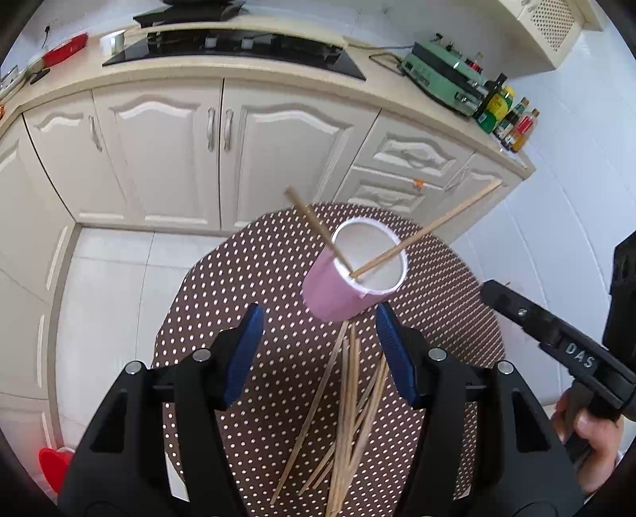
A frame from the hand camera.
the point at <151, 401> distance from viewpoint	5.4 cm.
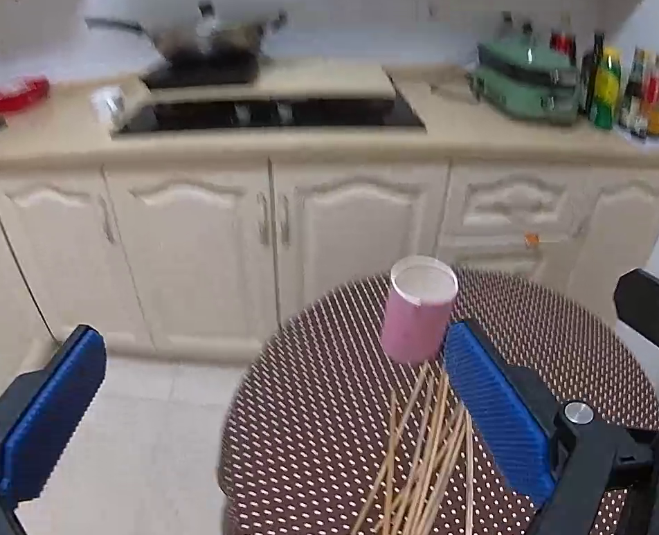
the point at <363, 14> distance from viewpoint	115.4 cm.
